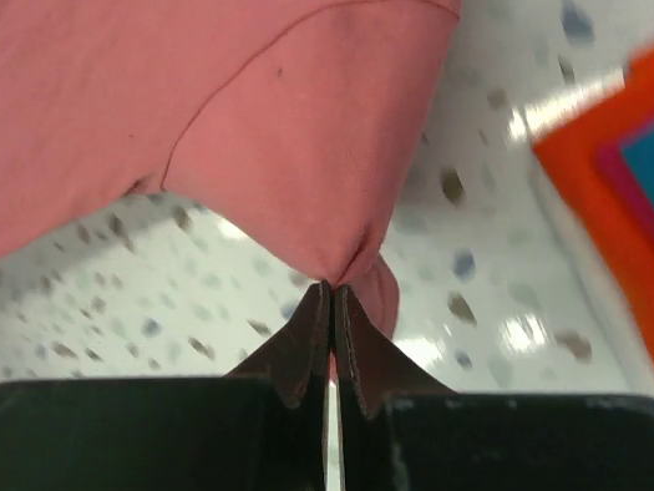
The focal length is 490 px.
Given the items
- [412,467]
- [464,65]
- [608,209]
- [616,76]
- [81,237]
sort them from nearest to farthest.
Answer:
1. [412,467]
2. [608,209]
3. [616,76]
4. [464,65]
5. [81,237]

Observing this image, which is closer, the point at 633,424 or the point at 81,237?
the point at 633,424

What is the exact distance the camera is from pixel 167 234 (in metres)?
0.378

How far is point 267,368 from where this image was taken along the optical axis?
84mm

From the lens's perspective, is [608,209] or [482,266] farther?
[482,266]

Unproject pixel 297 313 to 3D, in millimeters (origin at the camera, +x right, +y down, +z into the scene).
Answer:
(-7, 16, 116)

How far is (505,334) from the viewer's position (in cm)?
27.6

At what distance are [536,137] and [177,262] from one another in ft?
0.876

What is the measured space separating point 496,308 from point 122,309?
0.298m

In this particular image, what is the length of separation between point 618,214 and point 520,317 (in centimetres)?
8.9

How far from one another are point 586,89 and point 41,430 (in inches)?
10.79

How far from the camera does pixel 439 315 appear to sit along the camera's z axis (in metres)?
0.291

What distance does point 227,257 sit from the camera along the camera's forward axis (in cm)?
35.6

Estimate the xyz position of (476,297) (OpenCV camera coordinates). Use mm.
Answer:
(86, 30, 280)

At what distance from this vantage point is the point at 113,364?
1.387ft

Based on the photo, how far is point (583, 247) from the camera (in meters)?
0.232

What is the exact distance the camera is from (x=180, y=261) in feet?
1.233

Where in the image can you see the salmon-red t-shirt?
(180, 79)
